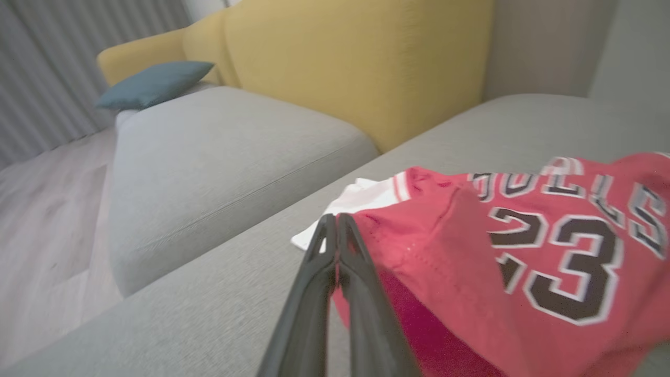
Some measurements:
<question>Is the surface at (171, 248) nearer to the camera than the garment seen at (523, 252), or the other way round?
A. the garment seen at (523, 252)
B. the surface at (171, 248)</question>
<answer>A</answer>
